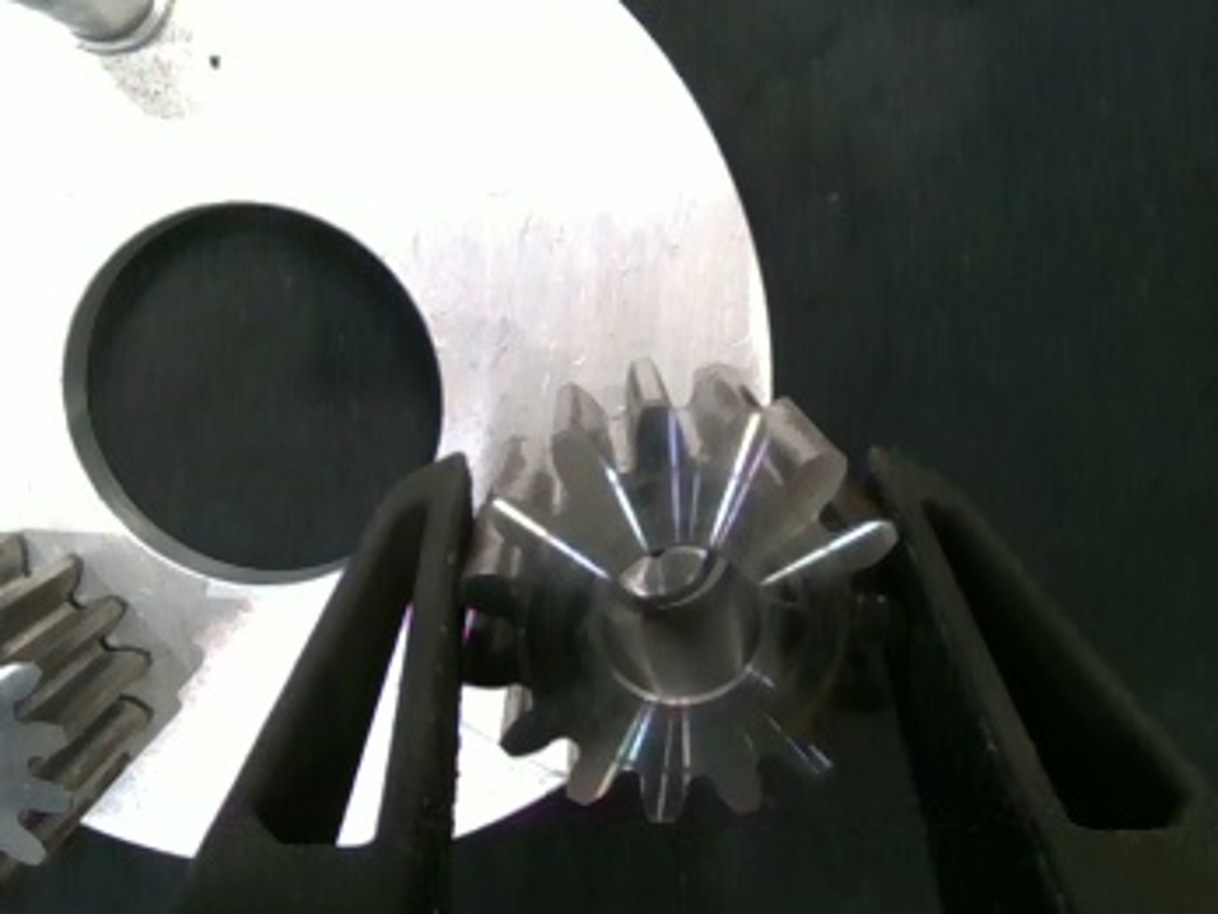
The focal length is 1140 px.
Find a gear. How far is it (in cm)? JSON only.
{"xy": [659, 565], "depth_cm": 10.1}
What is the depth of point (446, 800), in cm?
8.9
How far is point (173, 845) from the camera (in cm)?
16.8
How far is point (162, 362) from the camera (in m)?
0.156
